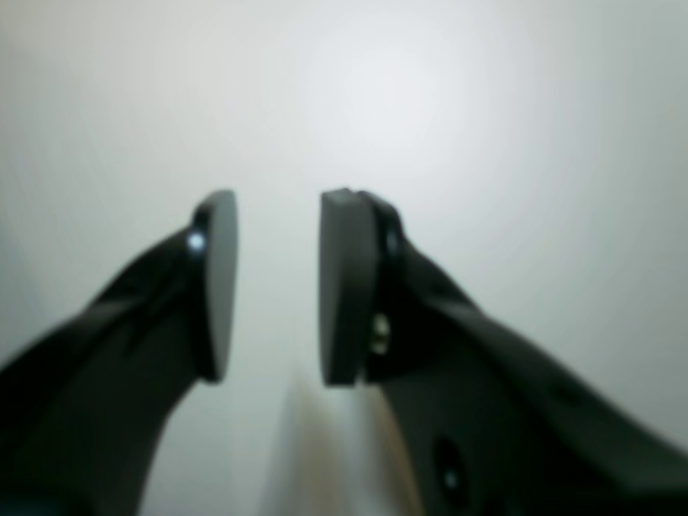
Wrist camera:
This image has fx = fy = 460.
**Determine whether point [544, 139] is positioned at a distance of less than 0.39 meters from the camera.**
Yes.

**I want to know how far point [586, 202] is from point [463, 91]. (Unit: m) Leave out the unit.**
0.065

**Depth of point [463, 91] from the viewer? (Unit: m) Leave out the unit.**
0.198

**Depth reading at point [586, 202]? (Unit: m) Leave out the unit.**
0.183

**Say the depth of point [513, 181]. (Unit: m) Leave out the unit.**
0.189

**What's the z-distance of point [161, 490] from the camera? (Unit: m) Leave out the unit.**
0.205

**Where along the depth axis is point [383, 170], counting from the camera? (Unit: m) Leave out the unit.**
0.201

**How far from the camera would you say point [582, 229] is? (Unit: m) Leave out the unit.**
0.183

